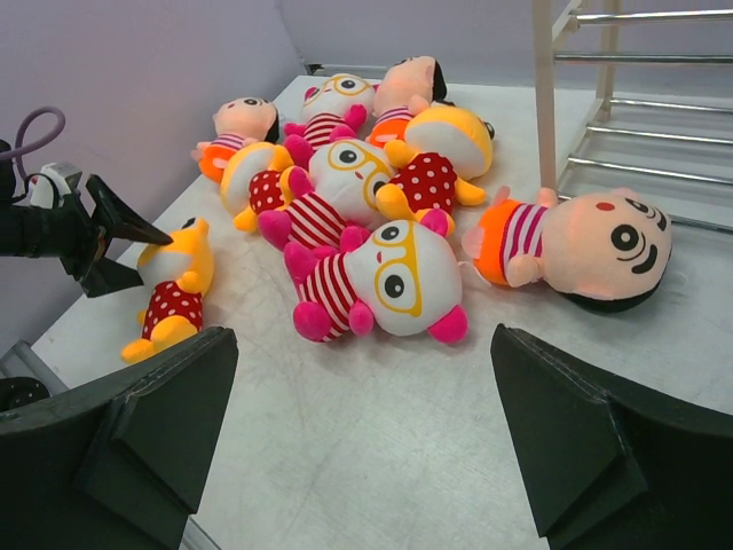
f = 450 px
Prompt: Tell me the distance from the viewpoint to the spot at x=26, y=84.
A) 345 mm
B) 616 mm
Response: B

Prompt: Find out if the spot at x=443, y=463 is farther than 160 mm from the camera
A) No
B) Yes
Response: B

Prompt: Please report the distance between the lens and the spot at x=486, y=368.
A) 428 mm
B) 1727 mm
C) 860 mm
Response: A

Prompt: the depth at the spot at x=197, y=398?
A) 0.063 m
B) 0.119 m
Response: B

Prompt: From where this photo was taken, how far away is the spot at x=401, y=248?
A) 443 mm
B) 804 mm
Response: A

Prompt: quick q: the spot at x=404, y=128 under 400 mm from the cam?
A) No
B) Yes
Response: A

